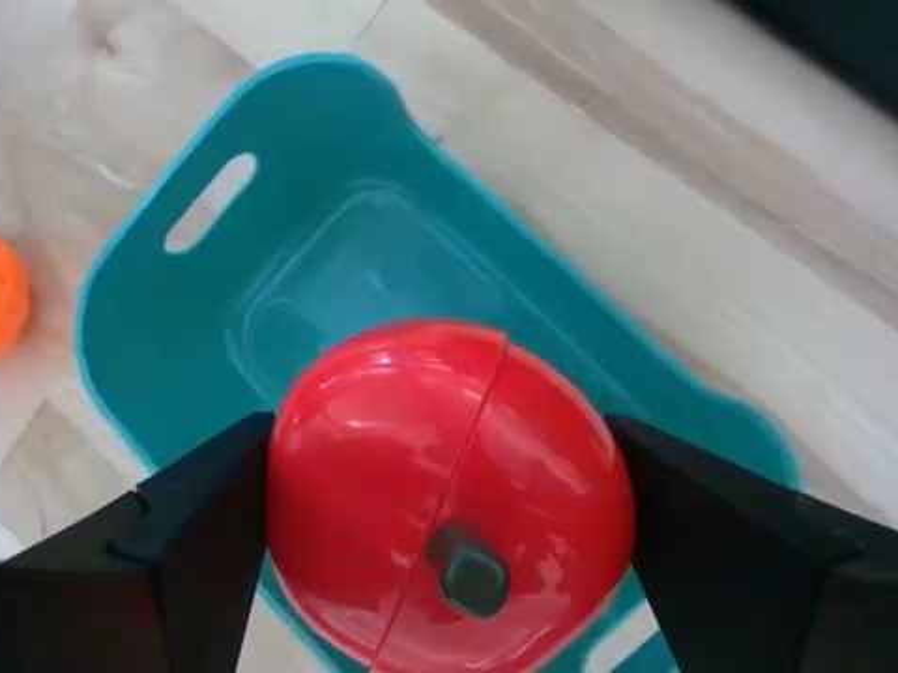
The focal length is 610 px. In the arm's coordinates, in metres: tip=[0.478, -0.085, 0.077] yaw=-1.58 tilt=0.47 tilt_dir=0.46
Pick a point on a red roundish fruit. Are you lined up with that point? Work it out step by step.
Red roundish fruit: pixel (448, 490)
Going straight down, the gripper lands at: (452, 448)
Offset right in the image ≈ 0.004 m
Offset up in the image ≈ -0.002 m
Image right, in the arm's axes = (cos(yaw), sin(yaw)) = (cos(-1.58), sin(-1.58)) = (-0.009, -1.000)
Image up, in the arm's axes = (-sin(yaw), cos(yaw)) = (1.000, -0.009)
Move = offset right × image right + offset up × image up = 0.004 × (-0.009, -1.000) + (-0.002) × (1.000, -0.009) = (-0.002, -0.004) m
Goal = tip + move = (0.478, -0.085) + (-0.002, -0.004) = (0.476, -0.089) m
Distance to move = √((-0.002)² + (-0.004)²) = 0.004 m
Lined up (within 0.02 m)? 0.004 < 0.02, so yes
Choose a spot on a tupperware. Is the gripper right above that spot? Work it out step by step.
Tupperware: pixel (298, 243)
Going straight down, the gripper lands at: (452, 448)
Offset right in the image ≈ -0.056 m
Offset up in the image ≈ 0.054 m
Image right, in the arm's axes = (cos(yaw), sin(yaw)) = (cos(-1.58), sin(-1.58)) = (-0.009, -1.000)
Image up, in the arm's axes = (-sin(yaw), cos(yaw)) = (1.000, -0.009)
Move = offset right × image right + offset up × image up = -0.056 × (-0.009, -1.000) + 0.054 × (1.000, -0.009) = (0.055, 0.056) m
Goal = tip + move = (0.478, -0.085) + (0.055, 0.056) = (0.533, -0.029) m
Distance to move = √(0.055² + 0.056²) = 0.078 m
Lined up (within 0.02 m)? 0.078 ≥ 0.02, so no
